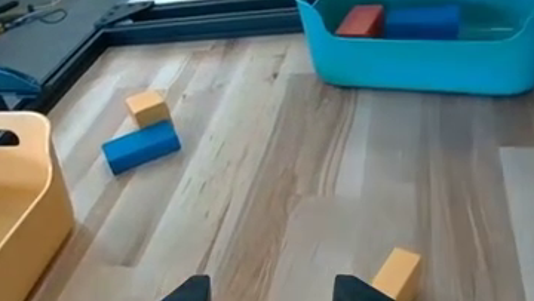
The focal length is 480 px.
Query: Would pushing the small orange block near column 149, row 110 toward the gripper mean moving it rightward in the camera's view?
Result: yes
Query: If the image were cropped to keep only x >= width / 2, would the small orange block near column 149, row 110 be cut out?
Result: yes
